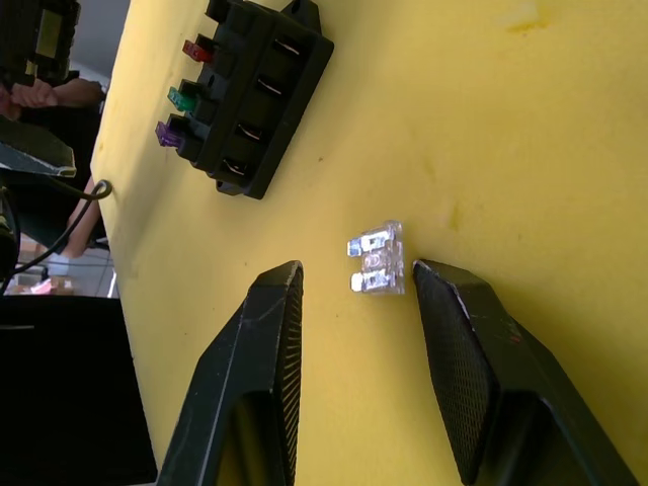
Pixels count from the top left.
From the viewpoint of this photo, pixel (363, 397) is 10.3 cm away.
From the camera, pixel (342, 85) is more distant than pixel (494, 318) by 6.5 cm.
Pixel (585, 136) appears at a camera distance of 7.4 cm.
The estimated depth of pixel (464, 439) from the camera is 6.8 cm.
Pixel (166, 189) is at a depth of 25.6 cm.
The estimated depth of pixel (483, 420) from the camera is 6.1 cm.
